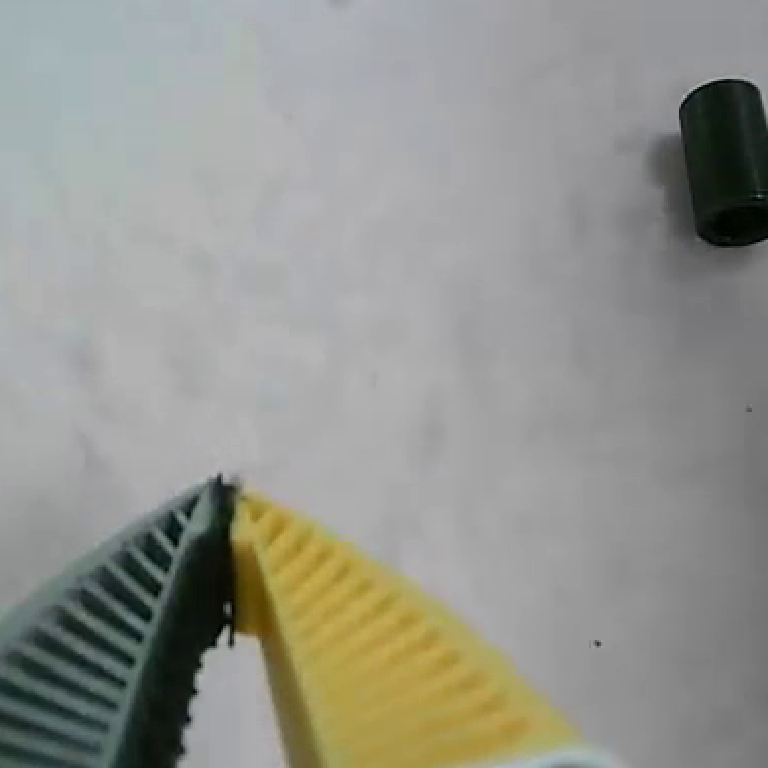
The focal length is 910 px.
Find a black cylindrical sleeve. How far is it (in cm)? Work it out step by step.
Position in the image: (734, 163)
Edge pixels: (718, 80), (745, 244)
Span in the image = sqrt((745 - 718)^2 + (244 - 80)^2) = 166 px
Physical span: about 3.9 cm
Distance = focal length * physical span / span in the image = 910 * 3.9 / 166 = 21.4 cm
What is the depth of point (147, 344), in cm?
21.2
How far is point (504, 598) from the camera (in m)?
0.174
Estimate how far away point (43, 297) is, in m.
0.223
